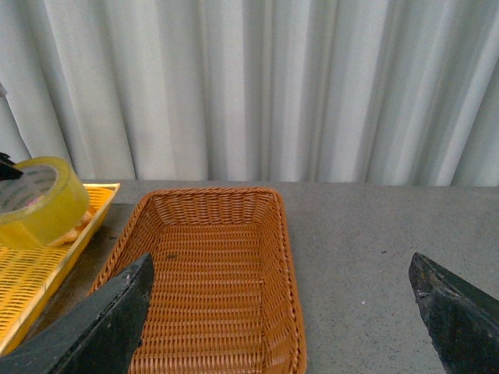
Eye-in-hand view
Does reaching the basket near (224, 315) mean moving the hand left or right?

Left

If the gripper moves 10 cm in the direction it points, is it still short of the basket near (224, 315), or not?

Yes

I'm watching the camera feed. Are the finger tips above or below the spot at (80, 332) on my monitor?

Above

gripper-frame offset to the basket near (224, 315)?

Left: 4.1 cm; down: 26.4 cm; forward: 18.5 cm

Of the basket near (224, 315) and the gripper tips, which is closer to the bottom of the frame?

The basket near (224, 315)

